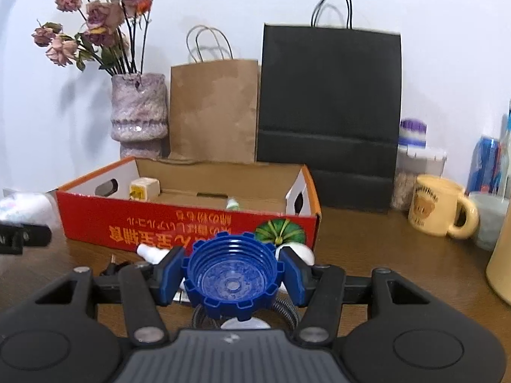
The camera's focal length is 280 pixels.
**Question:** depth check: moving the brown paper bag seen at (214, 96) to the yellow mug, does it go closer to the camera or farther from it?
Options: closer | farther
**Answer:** closer

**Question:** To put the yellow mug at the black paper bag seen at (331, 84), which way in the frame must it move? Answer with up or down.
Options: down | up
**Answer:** up

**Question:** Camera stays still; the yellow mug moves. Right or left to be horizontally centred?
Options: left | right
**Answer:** left

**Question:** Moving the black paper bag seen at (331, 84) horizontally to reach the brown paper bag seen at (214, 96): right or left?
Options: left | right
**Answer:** left

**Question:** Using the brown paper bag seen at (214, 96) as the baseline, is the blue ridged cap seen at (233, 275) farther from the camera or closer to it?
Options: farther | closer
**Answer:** closer

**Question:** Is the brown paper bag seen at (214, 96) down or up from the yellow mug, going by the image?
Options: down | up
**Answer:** up

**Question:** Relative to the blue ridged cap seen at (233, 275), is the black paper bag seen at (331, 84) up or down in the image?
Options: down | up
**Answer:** up

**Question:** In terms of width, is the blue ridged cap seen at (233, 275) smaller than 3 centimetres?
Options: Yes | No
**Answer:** No

